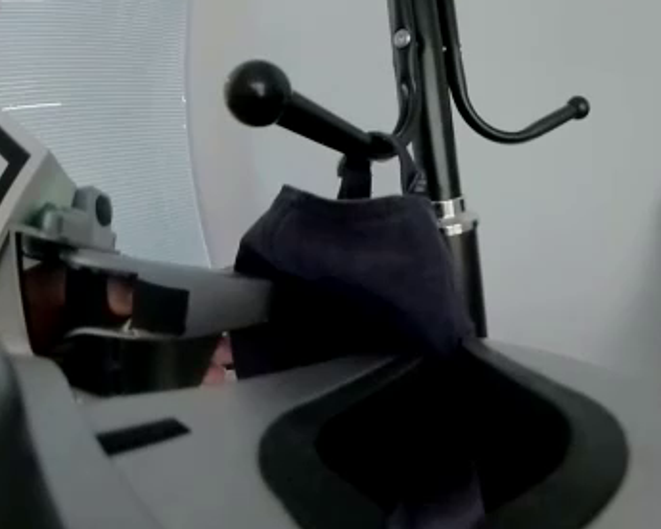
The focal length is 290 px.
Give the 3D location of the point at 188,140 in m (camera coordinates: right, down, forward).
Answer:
(-0.802, -0.613, 1.527)

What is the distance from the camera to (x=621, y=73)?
1.107 ft

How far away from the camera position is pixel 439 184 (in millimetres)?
178

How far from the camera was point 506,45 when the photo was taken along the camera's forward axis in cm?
52.0

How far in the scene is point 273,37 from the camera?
120.7cm

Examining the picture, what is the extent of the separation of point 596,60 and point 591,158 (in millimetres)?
258

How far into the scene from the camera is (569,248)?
1.970 ft

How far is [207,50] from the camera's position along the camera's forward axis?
1431 mm

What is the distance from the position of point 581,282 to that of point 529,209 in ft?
0.864

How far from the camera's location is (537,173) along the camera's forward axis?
596mm

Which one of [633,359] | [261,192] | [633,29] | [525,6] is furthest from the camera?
[261,192]

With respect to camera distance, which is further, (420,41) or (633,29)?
(633,29)

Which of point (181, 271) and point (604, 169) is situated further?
point (604, 169)

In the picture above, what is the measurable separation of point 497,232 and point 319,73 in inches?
37.13

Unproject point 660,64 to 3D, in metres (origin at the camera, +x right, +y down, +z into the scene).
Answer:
(0.709, -0.432, 0.256)

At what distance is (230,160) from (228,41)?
2.317ft

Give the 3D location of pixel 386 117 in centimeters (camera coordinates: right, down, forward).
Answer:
(16.6, -49.7, 90.0)

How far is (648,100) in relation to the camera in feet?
1.032

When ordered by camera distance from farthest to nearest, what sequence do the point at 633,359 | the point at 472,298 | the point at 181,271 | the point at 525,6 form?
the point at 633,359
the point at 525,6
the point at 472,298
the point at 181,271

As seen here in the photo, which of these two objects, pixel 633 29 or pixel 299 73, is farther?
pixel 299 73

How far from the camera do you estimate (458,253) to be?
18.7cm

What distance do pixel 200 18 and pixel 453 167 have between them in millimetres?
1988

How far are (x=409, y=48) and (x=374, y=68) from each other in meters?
0.906
